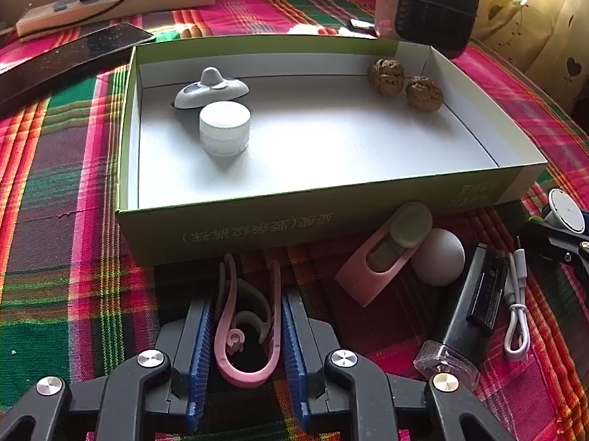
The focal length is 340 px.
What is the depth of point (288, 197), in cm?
11.5
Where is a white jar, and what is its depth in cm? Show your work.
Position in the image: (224, 122)
Endpoints: (199, 128), (249, 128)
Apparent size = 249 − 199 = 50 px
Actual size ≈ 2.5 cm
Depth = focal length × actual size / apparent size = 340 × 2.5 / 50 = 17.0 cm
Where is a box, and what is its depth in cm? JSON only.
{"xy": [334, 154], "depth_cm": 18.2}
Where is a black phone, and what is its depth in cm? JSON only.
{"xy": [106, 48], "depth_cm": 24.8}
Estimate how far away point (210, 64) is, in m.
0.215
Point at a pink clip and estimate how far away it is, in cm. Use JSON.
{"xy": [386, 252], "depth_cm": 12.1}
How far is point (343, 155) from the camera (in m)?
0.182
